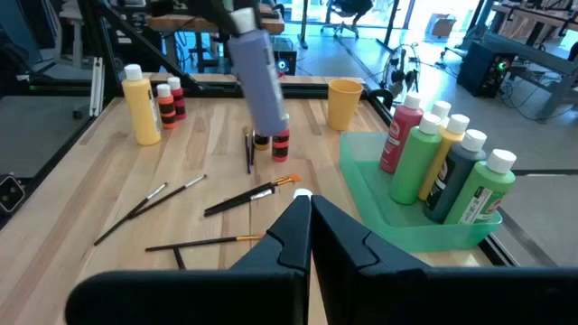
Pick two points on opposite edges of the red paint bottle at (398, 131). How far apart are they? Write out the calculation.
True span ≈ 15.8 cm
Edge pixels: (381, 167), (417, 95)
Apparent span = √((417 − 381)² + (167 − 95)²) = 80 px
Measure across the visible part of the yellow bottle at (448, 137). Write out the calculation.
True span ≈ 11.6 cm
Edge pixels: (424, 179), (463, 114)
Apparent span = √((463 − 424)² + (179 − 114)²) = 76 px
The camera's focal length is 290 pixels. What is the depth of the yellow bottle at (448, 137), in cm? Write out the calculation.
Depth = focal length × true span / apparent span = 290 × 11.6 / 76 = 44.3 cm
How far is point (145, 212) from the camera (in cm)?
46.4
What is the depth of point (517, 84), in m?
3.332
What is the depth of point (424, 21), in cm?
460.6
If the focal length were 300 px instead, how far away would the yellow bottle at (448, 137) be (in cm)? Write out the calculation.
Depth = focal length × true span / apparent span = 300 × 11.6 / 76 = 45.8 cm
